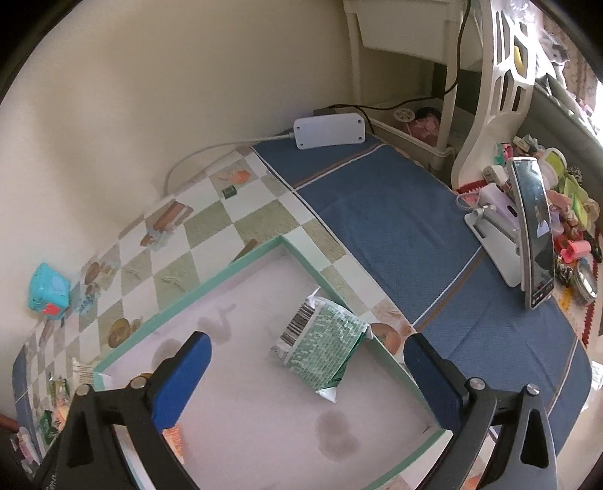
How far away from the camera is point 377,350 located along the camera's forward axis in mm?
168

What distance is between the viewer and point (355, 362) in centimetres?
18.2

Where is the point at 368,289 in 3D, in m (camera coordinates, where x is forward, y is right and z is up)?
(0.218, 0.060, -0.023)

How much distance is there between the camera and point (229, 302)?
22.9 cm

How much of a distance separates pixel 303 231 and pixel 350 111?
310 mm

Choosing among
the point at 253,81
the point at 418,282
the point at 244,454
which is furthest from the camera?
the point at 253,81

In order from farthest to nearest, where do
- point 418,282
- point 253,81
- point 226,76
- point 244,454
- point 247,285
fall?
point 253,81, point 226,76, point 247,285, point 418,282, point 244,454

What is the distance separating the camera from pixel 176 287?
249 millimetres

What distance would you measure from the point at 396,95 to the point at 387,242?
1.532 ft

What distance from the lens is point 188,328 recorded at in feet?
0.717

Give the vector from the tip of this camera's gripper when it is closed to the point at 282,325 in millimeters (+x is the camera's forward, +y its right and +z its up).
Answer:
(80, -23, -19)

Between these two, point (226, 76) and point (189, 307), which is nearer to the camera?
point (189, 307)

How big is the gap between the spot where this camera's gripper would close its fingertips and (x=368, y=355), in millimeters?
85

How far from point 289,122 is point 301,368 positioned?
426 mm

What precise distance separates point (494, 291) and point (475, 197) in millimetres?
148

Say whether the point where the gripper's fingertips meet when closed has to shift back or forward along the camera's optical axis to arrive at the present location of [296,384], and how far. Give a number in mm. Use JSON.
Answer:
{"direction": "forward", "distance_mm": 50}

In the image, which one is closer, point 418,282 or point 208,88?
point 418,282

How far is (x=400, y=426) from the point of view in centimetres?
14.6

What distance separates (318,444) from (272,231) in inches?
8.98

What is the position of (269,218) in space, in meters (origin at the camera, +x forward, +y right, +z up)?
(0.282, -0.045, 0.058)

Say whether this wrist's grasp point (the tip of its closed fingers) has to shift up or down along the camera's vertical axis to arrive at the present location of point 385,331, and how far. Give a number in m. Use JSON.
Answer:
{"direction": "down", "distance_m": 0.023}

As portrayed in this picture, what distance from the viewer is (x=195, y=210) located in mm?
315

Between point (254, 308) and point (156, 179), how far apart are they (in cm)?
30.3

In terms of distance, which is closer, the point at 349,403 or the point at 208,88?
the point at 349,403

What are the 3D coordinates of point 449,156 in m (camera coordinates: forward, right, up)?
(0.316, 0.252, 0.191)

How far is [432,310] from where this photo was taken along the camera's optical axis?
0.197 meters

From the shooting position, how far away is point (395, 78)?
39.7 centimetres
